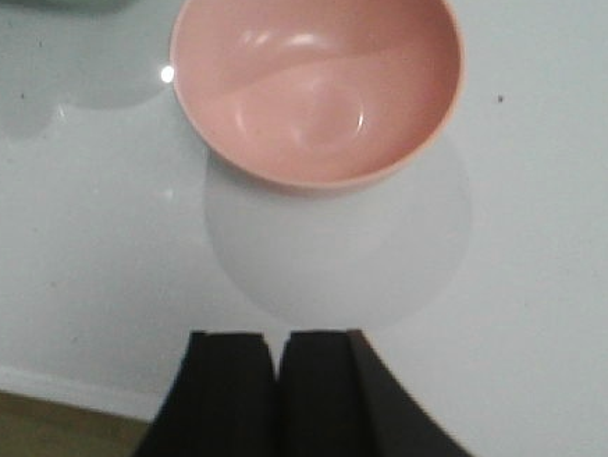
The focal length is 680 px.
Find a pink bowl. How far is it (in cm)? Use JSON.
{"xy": [316, 46], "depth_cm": 35.6}
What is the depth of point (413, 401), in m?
0.088
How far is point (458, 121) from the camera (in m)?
0.365
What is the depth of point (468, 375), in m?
0.315
